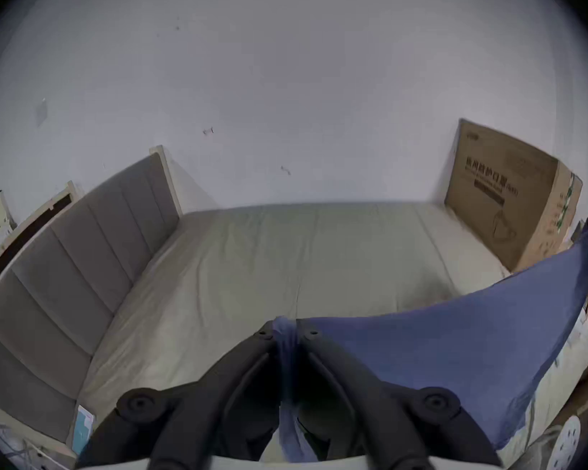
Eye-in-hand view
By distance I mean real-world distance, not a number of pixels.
How long would a straight line from the spot at pixel <307, 293> to the spot at pixel <250, 122> be? Round it. 72 cm
Which is farther away in this picture, the spot at pixel <395, 223> or the spot at pixel <307, 293>? the spot at pixel <395, 223>
how far away is the spot at pixel <384, 195> from the spot at pixel <250, 373>
Round it. 107 cm
Find the distance between the spot at pixel <322, 274> and the camera. Round it. 60 cm
need distance the spot at pixel <237, 239> to the spot at pixel <322, 274>
Round it. 36 cm
